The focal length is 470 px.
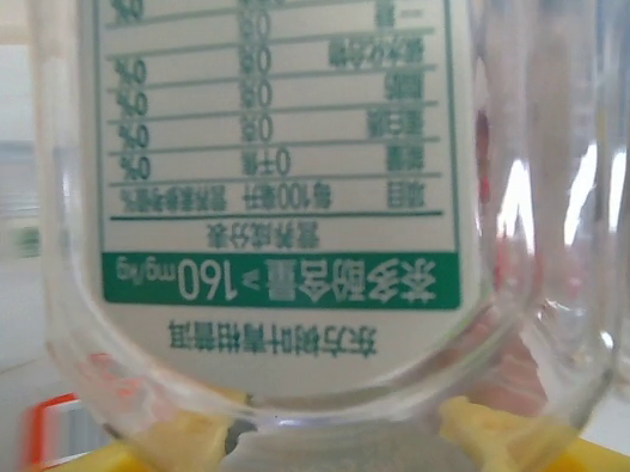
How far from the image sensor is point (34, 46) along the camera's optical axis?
0.422 meters

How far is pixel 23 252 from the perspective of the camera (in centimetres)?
26.4

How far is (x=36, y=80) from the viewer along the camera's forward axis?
15.76 inches

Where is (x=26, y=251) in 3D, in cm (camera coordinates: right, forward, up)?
(-15.7, 26.4, -0.9)

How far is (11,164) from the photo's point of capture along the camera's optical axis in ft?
0.843

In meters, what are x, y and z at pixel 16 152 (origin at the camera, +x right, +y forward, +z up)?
(-0.163, 0.264, 0.045)

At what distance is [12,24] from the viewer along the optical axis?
1.342 feet

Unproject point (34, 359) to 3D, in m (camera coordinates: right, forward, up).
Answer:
(-0.153, 0.260, -0.067)

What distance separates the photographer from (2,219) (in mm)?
245

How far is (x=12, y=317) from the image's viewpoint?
0.271 m

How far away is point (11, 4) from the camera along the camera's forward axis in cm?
39.9

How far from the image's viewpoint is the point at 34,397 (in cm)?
24.8

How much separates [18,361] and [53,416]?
0.081m
